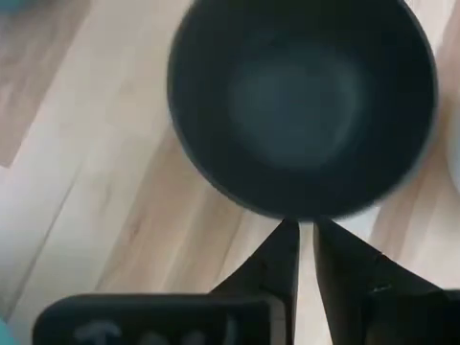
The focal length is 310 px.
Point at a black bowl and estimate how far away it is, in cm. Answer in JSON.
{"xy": [303, 91], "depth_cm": 22.5}
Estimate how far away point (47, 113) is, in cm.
21.9
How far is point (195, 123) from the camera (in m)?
0.18
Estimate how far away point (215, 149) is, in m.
0.18
